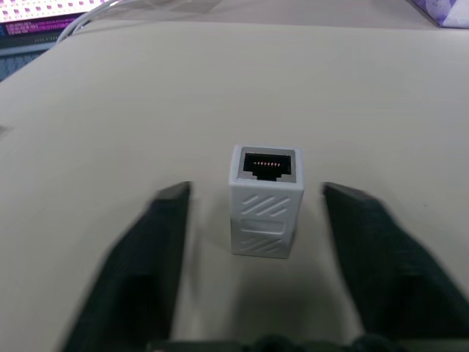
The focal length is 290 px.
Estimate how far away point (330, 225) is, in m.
0.101
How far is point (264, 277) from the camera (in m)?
0.101
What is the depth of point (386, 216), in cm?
7.5
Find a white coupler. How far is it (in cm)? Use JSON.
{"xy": [265, 200], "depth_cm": 8.9}
